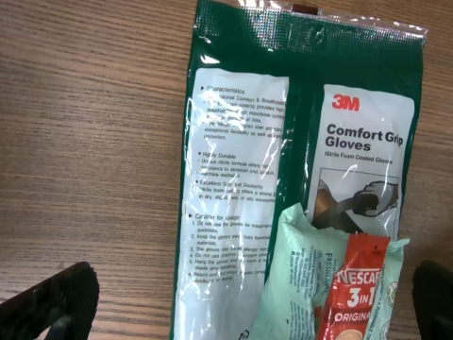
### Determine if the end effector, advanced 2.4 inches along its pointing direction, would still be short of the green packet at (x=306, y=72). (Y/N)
Y.

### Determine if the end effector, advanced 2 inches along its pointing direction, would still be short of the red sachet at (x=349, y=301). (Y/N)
N.

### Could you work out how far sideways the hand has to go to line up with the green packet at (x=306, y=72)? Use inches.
1 right

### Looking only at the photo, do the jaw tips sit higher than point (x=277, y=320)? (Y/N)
Y.

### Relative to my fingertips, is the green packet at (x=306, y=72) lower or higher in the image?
Higher.

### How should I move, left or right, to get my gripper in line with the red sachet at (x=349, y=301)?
right

